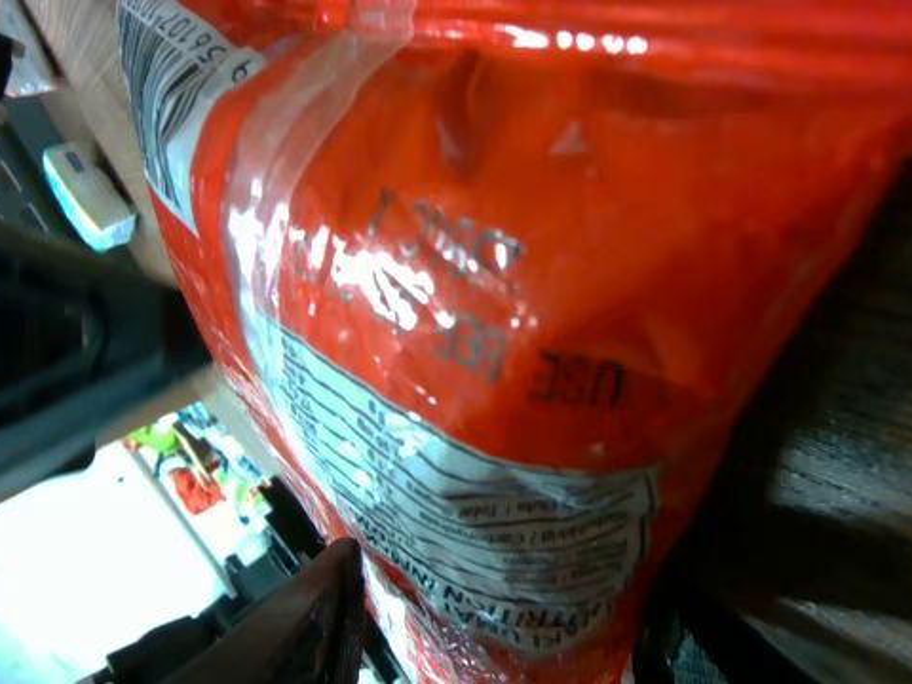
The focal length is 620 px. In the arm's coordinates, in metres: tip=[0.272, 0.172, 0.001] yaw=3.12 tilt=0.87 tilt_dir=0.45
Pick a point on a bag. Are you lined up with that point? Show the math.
Bag: pixel (515, 202)
Going straight down, the gripper lands at: (572, 501)
Offset right in the picture ≈ 0.000 m
Offset up in the picture ≈ 0.064 m
Picture right, in the arm's axes = (cos(yaw), sin(yaw)) = (cos(3.12), sin(3.12)) = (-1.000, 0.022)
Picture up, in the arm's axes = (-sin(yaw), cos(yaw)) = (-0.022, -1.000)
Move = offset right × picture right + offset up × picture up = 0.000 × (-1.000, 0.022) + 0.064 × (-0.022, -1.000) = (-0.001, -0.064) m
Goal = tip + move = (0.272, 0.172) + (-0.001, -0.064) = (0.271, 0.108) m
Distance to move = √((-0.001)² + (-0.064)²) = 0.064 m
Lined up (within 0.02 m)? 0.064 ≥ 0.02, so no
